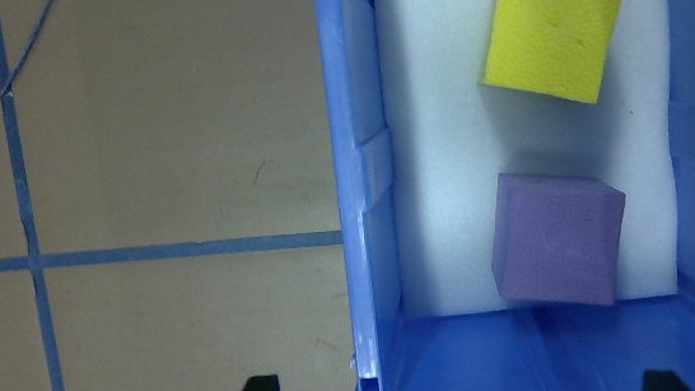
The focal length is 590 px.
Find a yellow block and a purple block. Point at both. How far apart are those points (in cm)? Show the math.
Yellow block: pixel (555, 15), depth ~ 29.0 cm
Purple block: pixel (555, 251), depth ~ 30.7 cm
Offset in the image plane ~ 11.8 cm
Depth offset = 30.7 - 29.0 = 1.7 cm
Total distance = sqrt(offset in the image plane**2 + depth offset**2) = sqrt(11.8**2 + 1.7**2) = 11.9 cm
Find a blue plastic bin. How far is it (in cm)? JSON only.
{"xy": [525, 372], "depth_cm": 30.6}
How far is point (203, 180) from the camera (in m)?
0.408
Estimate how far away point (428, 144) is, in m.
0.362
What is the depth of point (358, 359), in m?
0.269
